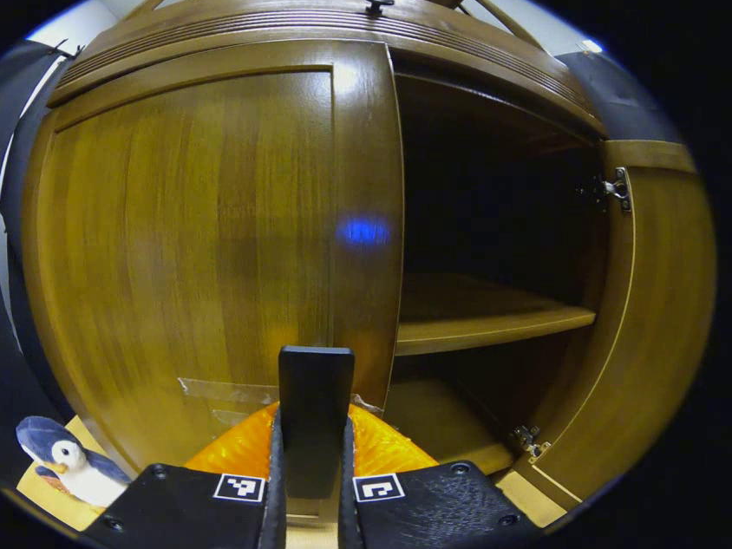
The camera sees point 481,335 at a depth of 18.6 centimeters.
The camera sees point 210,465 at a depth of 6.7 centimeters.
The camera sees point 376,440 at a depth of 9.7 centimeters.
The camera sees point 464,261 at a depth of 45.5 centimeters.
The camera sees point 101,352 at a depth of 11.4 centimeters.
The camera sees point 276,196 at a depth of 12.4 centimeters.
